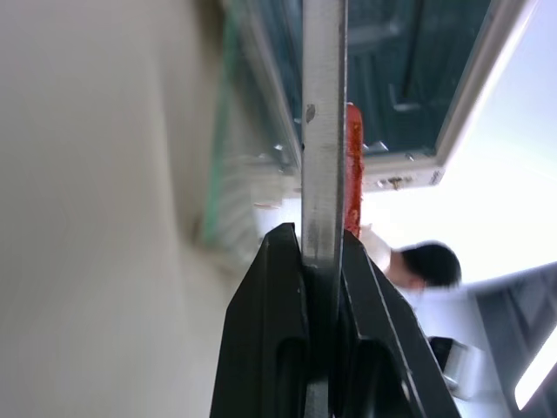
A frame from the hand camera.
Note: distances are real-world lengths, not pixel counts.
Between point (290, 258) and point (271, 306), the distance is 14 millimetres.
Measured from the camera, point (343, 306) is 65 millimetres away.
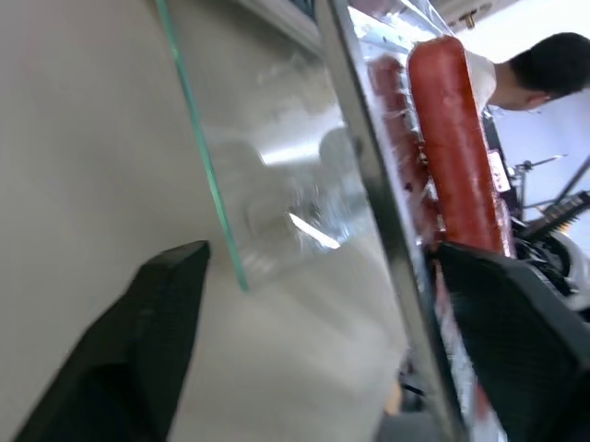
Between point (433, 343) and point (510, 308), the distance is 25 millimetres.
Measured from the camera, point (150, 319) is 64 millimetres away.
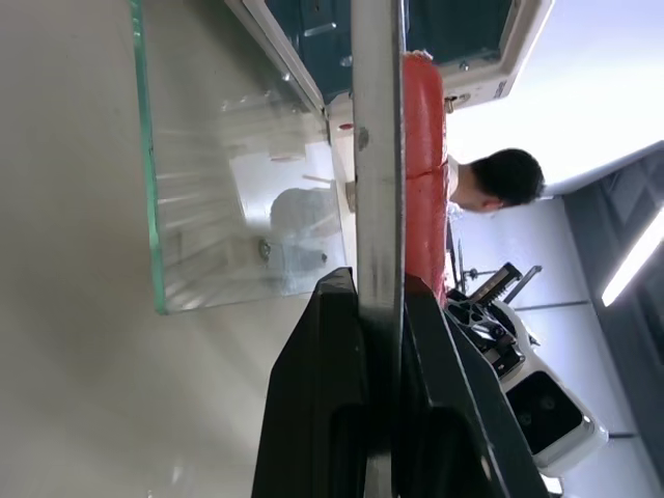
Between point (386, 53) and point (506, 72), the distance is 307 millimetres.
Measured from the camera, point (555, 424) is 225 millimetres away.
